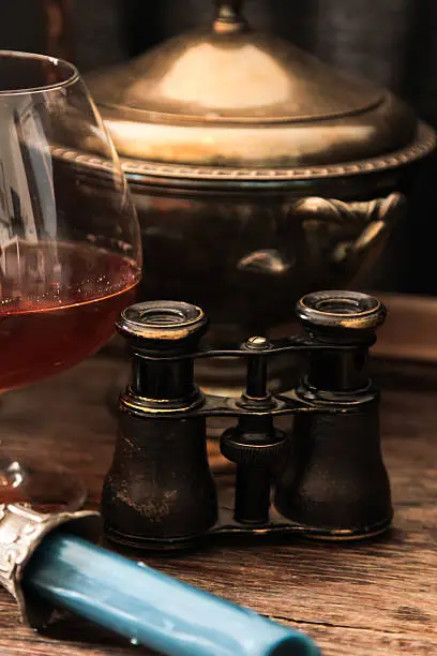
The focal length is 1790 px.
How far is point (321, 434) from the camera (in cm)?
72.4
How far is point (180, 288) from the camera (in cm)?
80.8
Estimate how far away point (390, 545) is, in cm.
73.7
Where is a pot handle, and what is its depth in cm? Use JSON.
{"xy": [346, 224], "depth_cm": 79.7}
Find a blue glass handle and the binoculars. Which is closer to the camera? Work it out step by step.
Blue glass handle: pixel (153, 605), depth ≈ 63.7 cm
Binoculars: pixel (261, 453), depth ≈ 71.4 cm
Depths: 63.7 < 71.4
Closer to the camera: blue glass handle
